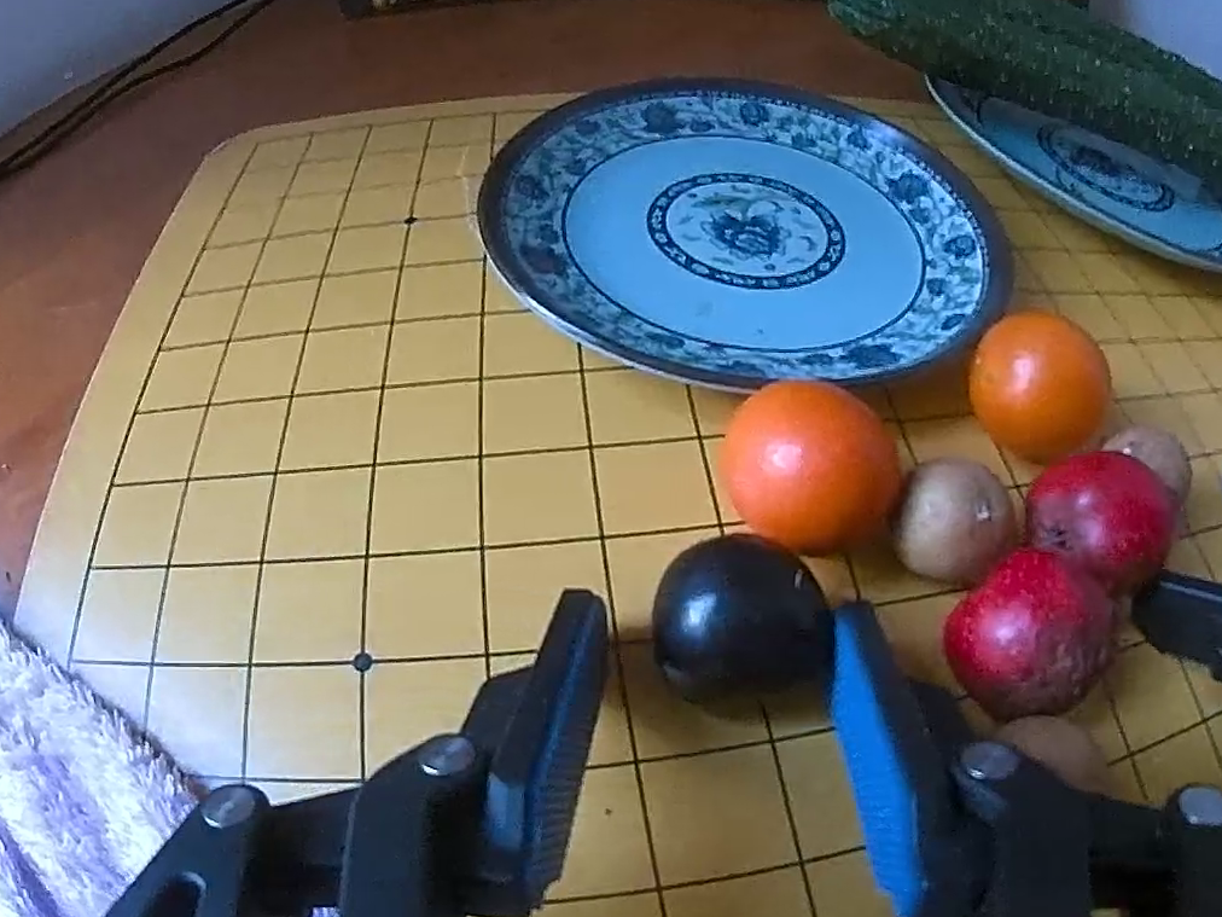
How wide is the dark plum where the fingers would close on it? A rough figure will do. 28 millimetres
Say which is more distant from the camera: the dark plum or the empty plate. The empty plate
